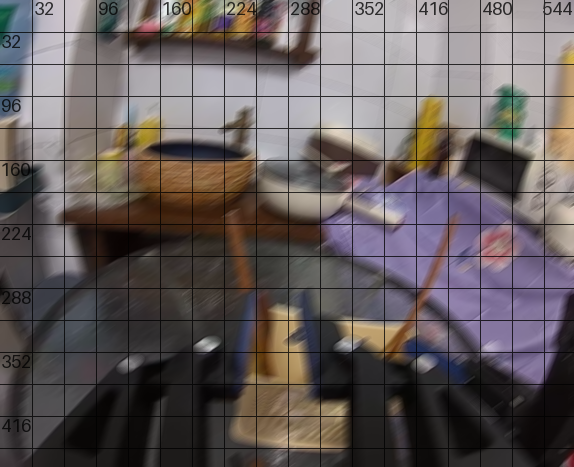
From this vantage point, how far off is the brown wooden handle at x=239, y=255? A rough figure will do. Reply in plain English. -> The brown wooden handle at x=239, y=255 is at a depth of 17cm.
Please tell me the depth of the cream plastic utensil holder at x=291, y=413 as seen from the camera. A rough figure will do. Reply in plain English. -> The depth of the cream plastic utensil holder at x=291, y=413 is 16cm.
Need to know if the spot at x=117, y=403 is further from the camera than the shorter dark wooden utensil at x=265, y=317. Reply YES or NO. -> NO
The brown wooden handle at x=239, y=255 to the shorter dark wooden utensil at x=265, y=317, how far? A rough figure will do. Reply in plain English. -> The distance from the brown wooden handle at x=239, y=255 to the shorter dark wooden utensil at x=265, y=317 is 6cm.
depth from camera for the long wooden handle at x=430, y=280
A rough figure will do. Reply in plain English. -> The long wooden handle at x=430, y=280 appears at a camera distance of 19cm.
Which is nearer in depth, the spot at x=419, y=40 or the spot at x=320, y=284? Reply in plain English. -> The nearer to the camera, of the spot at x=419, y=40 and the spot at x=320, y=284, is the spot at x=320, y=284.
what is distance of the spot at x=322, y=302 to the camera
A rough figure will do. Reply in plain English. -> In camera coordinates, the spot at x=322, y=302 has a depth of 46cm.
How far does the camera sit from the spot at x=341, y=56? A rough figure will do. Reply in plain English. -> The camera sees the spot at x=341, y=56 at a depth of 91cm.
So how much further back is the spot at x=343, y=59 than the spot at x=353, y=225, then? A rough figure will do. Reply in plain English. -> In this image, the spot at x=343, y=59 is behind the spot at x=353, y=225 by roughly 15cm.
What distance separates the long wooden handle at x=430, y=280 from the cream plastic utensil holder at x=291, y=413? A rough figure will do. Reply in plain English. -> The real-world distance between the long wooden handle at x=430, y=280 and the cream plastic utensil holder at x=291, y=413 is approximately 16cm.
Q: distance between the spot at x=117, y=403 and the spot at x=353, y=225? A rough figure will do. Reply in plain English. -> The spot at x=117, y=403 and the spot at x=353, y=225 are 77cm apart.
